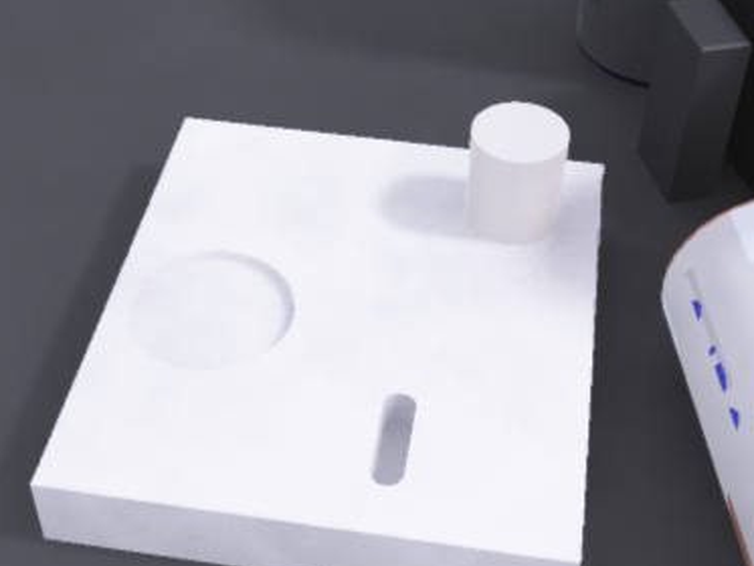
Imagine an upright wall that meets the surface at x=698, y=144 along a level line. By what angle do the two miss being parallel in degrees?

0

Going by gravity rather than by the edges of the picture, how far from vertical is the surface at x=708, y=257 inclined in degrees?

38

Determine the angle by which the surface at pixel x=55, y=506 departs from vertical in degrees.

0

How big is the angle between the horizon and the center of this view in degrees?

44

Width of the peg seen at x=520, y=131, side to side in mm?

24

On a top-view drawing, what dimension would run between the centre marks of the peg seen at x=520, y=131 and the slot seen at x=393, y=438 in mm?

83

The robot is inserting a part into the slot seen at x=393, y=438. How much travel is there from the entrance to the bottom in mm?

9

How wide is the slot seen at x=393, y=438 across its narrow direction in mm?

8

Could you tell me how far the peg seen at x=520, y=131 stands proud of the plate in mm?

27

